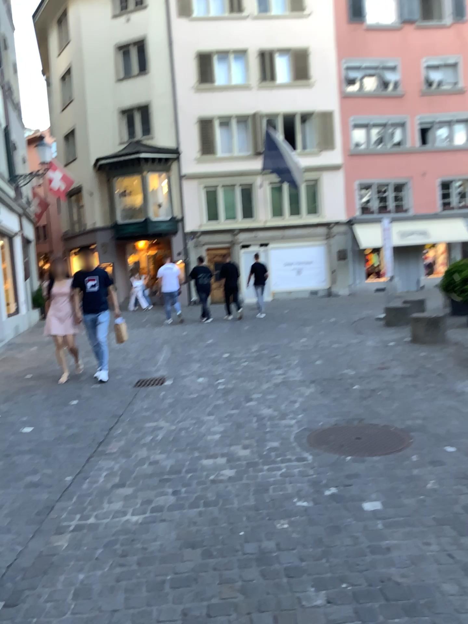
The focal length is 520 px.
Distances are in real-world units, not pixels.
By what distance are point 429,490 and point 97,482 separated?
6.49 feet

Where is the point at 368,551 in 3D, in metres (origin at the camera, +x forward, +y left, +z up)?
(2.24, -0.58, -1.06)

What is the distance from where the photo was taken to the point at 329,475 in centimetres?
307

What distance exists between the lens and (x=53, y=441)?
4.14 metres

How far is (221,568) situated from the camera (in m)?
2.22

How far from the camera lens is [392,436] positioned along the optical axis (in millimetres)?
3635

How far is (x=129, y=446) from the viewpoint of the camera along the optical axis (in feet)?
12.9

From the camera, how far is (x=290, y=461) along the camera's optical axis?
3350 mm

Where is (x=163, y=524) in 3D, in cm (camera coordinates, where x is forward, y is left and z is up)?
(265, 36, -112)

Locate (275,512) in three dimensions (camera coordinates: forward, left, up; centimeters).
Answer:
(266, -22, -107)

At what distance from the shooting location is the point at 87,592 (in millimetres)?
2145

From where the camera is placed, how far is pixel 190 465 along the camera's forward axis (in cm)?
342

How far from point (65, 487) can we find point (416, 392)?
304 cm

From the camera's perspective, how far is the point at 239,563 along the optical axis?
224 cm

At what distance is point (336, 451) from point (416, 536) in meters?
1.13
